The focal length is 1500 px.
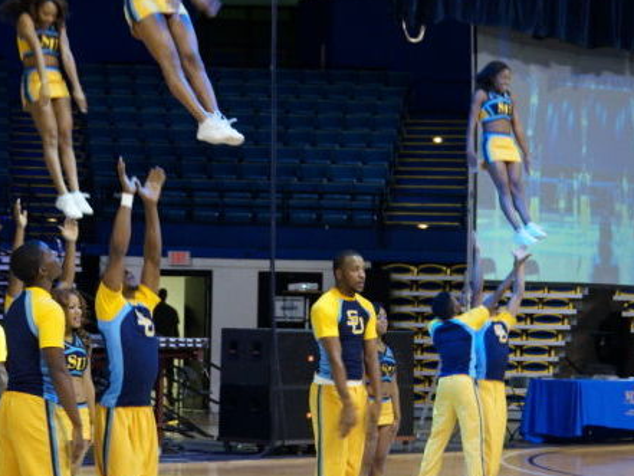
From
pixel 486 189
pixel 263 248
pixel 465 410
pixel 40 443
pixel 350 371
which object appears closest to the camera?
pixel 40 443

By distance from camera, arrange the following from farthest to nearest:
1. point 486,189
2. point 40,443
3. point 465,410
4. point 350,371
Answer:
point 486,189, point 465,410, point 350,371, point 40,443

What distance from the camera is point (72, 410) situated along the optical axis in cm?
651

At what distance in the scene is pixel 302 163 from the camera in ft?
71.6

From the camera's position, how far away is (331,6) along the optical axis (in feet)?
83.0

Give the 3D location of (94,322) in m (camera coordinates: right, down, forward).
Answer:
(-2.78, 1.06, 18.84)

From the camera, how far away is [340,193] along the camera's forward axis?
70.1 ft

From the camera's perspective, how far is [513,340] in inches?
827

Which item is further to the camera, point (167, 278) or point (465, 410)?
point (167, 278)

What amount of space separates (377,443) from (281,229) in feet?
34.7

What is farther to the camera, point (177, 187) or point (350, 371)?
point (177, 187)

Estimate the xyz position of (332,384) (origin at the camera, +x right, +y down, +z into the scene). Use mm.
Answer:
(92, 845, 8661)

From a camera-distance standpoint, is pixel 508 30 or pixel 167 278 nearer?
pixel 508 30

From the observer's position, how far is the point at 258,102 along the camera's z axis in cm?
2247

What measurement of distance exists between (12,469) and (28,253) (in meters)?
0.98

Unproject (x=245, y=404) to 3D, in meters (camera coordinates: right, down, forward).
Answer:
(-0.76, 1.77, 15.97)

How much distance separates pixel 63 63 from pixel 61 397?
1826 millimetres

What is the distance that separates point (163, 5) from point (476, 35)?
32.5 feet

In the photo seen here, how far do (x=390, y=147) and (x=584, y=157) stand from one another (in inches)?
220

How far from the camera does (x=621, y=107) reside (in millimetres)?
17502

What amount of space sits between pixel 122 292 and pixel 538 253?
10.2 m

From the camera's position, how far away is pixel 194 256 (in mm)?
20889

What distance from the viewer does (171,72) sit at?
6632mm
